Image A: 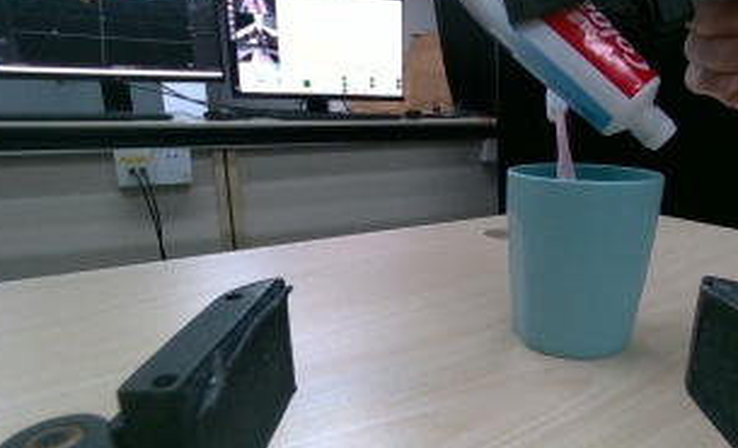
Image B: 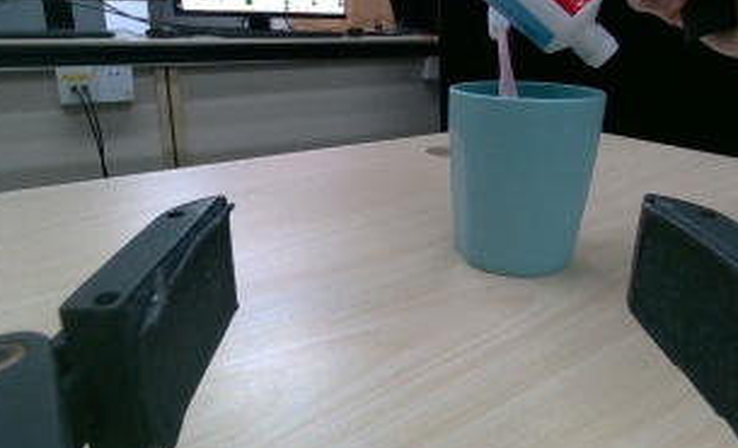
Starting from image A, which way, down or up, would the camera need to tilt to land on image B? Down.
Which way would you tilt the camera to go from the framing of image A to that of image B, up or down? Down.
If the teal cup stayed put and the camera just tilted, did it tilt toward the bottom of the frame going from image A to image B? Yes.
